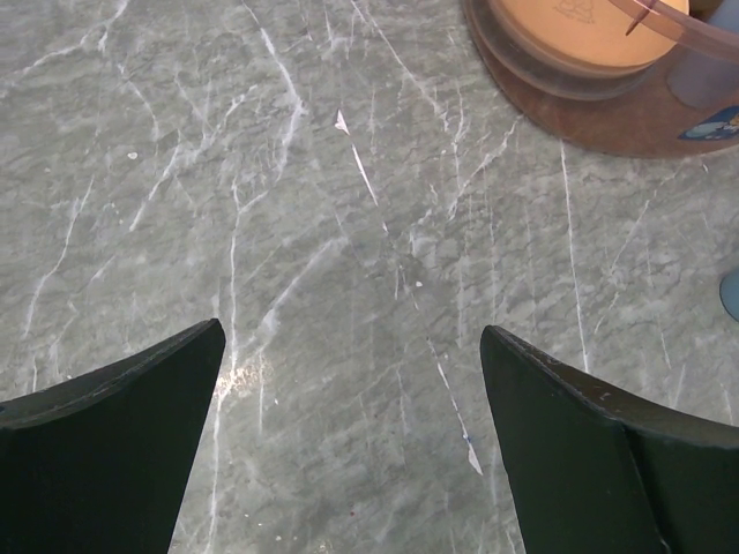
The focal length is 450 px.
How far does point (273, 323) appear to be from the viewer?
344 mm

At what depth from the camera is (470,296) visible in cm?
37.3

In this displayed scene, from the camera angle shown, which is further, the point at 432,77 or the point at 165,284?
the point at 432,77

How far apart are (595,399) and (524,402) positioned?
2.4 centimetres

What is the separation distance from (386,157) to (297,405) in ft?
0.732

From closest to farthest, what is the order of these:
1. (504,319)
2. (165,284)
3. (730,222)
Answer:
(165,284)
(504,319)
(730,222)

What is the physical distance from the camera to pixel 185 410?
12.1 cm

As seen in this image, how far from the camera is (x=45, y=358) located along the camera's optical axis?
0.314 metres

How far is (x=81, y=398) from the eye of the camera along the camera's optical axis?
84 mm

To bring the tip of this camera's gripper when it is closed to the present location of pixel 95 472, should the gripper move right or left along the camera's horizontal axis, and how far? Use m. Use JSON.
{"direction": "left", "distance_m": 0.044}

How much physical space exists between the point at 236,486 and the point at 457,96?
1.261ft

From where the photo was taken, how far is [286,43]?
424 mm

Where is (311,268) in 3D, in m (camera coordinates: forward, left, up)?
(0.361, 0.045, 0.009)

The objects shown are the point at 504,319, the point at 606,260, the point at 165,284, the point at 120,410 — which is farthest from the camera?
the point at 606,260

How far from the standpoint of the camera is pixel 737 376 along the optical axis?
0.384m

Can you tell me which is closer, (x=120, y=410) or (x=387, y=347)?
(x=120, y=410)

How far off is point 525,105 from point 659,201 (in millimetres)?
158

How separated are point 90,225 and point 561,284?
38.6 centimetres

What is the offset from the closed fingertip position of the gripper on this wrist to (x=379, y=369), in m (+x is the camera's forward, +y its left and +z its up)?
(0.195, -0.014, -0.051)

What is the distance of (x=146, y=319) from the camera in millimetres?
332

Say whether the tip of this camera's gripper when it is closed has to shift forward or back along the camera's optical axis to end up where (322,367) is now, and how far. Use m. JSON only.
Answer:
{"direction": "forward", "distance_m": 0.190}

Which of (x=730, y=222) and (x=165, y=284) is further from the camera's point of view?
(x=730, y=222)

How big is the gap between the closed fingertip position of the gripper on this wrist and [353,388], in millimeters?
199

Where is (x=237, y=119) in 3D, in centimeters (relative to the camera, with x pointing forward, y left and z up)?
(39.2, 11.4, 14.0)

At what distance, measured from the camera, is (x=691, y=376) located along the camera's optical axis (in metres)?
0.378

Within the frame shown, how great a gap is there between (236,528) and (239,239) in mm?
208

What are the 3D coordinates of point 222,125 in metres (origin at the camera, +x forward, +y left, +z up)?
(0.388, 0.126, 0.134)
